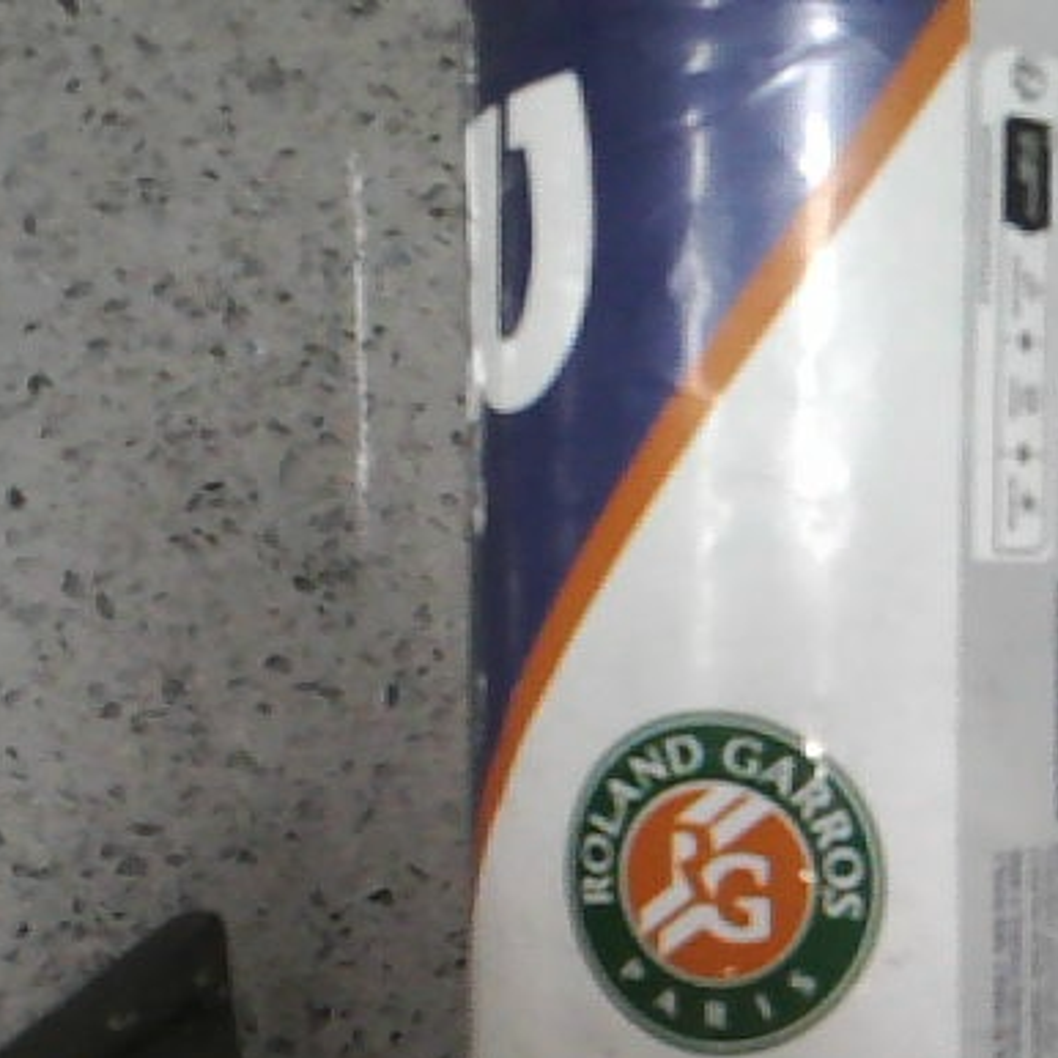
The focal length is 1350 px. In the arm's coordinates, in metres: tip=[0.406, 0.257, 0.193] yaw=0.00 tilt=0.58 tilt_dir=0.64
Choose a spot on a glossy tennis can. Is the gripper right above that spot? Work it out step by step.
Glossy tennis can: pixel (804, 245)
Going straight down, the gripper lands at: (700, 996)
Offset right in the image ~ -0.009 m, after correcting for the viewing angle (in raw pixels, the point is right of the landing spot)
Offset up in the image ~ 0.056 m
Image right, in the arm's axes = (cos(yaw), sin(yaw)) = (cos(0.00), sin(0.00)) = (1.000, 0.000)
Image up, in the arm's axes = (-sin(yaw), cos(yaw)) = (0.000, 1.000)
Move = offset right * image right + offset up * image up = -0.009 * (1.000, 0.000) + 0.056 * (0.000, 1.000) = (-0.009, 0.056) m
Goal = tip + move = (0.406, 0.257) + (-0.009, 0.056) = (0.397, 0.313) m
Length of the move = sqrt((-0.009)**2 + 0.056**2) = 0.057 m
Lined up (within 0.02 m)? 0.057 >= 0.02, so no
